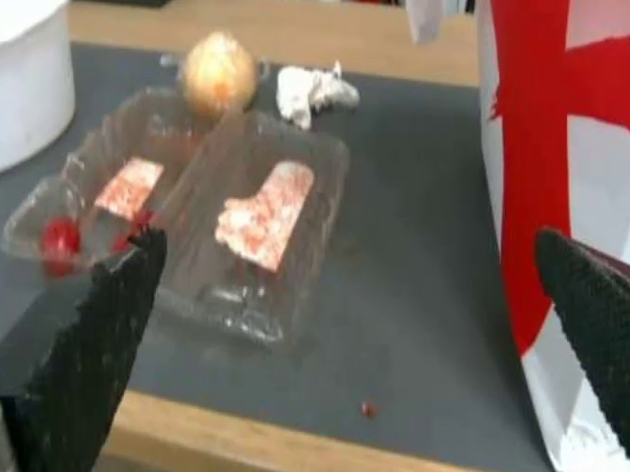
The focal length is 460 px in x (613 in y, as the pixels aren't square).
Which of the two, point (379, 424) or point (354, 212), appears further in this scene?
point (354, 212)

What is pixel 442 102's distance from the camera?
20.34 inches

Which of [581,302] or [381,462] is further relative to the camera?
[381,462]

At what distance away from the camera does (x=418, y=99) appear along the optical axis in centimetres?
51.8

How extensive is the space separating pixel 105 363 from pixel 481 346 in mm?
243

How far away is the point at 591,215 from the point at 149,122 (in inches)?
15.08

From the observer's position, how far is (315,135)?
0.437m

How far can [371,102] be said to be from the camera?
511mm

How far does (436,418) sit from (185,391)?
143 mm

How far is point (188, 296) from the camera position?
30.7 centimetres

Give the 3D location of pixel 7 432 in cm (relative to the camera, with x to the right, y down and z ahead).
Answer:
(-4.9, 2.3, 7.2)

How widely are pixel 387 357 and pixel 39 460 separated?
22.8 cm

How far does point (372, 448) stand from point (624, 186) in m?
0.149

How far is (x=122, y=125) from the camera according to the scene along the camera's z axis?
0.425 meters

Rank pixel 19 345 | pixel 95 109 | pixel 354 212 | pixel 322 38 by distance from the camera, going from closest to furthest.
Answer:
pixel 19 345
pixel 354 212
pixel 95 109
pixel 322 38

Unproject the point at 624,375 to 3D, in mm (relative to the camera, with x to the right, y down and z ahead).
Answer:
(63, 21, 91)

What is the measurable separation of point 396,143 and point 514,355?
0.715 ft

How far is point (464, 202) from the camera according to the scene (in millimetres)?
388

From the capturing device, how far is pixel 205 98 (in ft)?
1.505

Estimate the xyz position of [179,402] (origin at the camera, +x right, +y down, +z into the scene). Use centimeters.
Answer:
(-7.7, 7.1, 26.0)

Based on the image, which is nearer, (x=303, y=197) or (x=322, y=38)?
(x=303, y=197)

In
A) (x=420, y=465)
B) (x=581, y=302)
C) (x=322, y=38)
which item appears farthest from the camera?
(x=322, y=38)

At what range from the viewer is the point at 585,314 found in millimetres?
105
